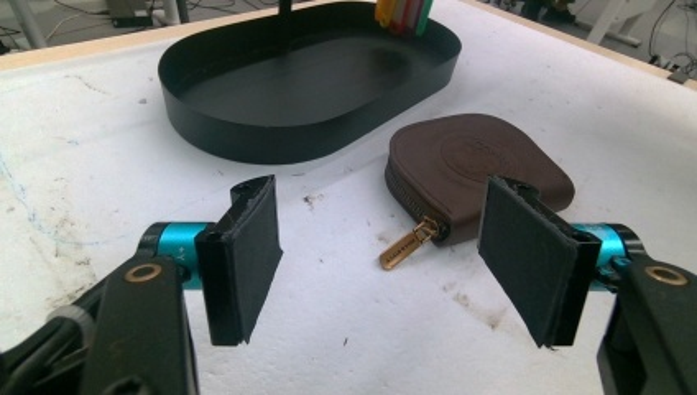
What's the range from the camera to the brown zip pouch located at column 477, row 173, in centimetres? A rough figure will do. Just the number.

21

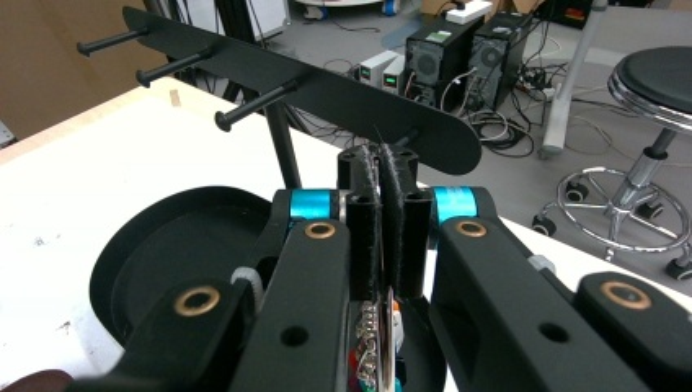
What's the range from the camera to the point at column 105, row 134, in centimetres? A rough figure will do. Just the number.

49

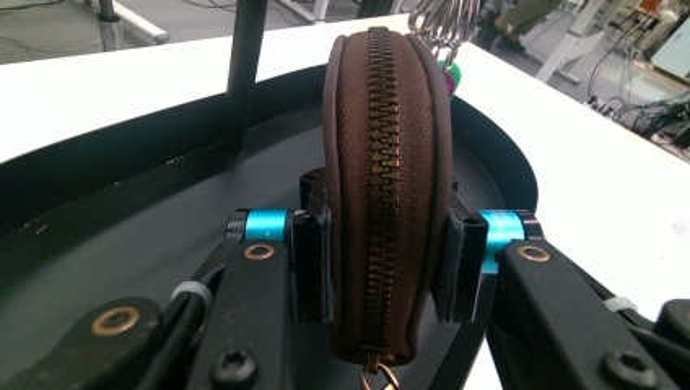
What's the range from the camera to the pouch located at column 383, row 195, in centimetres? A rough figure will do. Just the number.

8

